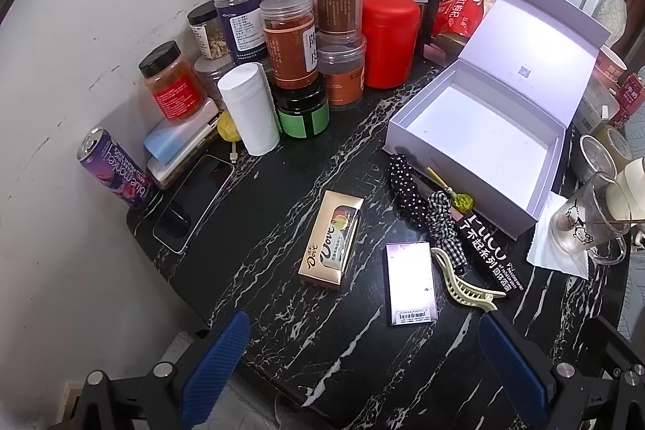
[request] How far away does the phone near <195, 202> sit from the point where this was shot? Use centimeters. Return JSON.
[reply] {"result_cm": 34}
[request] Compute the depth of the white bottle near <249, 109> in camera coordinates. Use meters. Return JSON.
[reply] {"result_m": 0.29}
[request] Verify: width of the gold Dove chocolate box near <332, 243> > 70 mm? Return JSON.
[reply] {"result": false}
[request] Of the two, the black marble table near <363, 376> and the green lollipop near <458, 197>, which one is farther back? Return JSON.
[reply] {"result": "green lollipop"}
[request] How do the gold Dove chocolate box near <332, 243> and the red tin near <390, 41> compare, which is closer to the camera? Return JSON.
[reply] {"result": "gold Dove chocolate box"}
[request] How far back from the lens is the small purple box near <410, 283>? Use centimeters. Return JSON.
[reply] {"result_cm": 29}
